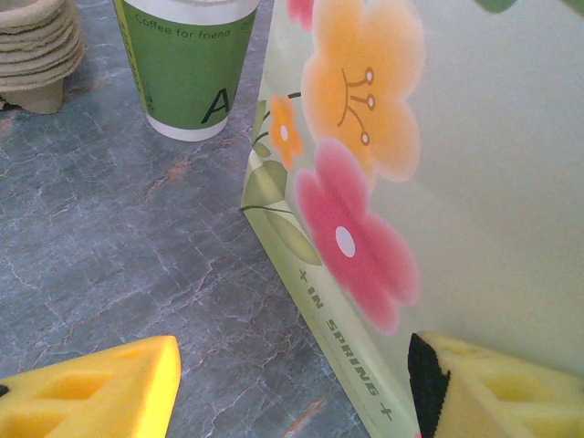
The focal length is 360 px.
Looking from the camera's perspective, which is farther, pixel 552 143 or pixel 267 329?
pixel 267 329

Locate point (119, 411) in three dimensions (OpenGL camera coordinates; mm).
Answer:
(-31, -35, -65)

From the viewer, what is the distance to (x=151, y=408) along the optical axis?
79mm

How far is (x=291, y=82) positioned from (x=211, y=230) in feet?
0.41

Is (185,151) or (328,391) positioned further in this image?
(185,151)

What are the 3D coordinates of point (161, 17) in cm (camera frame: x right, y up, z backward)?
(-6.2, 9.8, -17.3)

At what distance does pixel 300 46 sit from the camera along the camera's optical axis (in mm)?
110

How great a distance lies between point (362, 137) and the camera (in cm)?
10.0

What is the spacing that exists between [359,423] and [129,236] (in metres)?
0.16

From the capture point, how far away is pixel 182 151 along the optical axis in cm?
25.2

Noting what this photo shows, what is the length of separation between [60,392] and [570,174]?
0.10 m

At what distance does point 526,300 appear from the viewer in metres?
0.07

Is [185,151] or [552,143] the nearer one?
[552,143]

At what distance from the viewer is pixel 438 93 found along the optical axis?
76mm

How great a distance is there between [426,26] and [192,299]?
0.17 metres

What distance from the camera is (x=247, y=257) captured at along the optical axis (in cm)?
22.0

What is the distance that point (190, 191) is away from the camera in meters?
0.24

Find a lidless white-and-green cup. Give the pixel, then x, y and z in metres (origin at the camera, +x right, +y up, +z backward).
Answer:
(187, 64), at (-0.055, 0.086, -0.197)
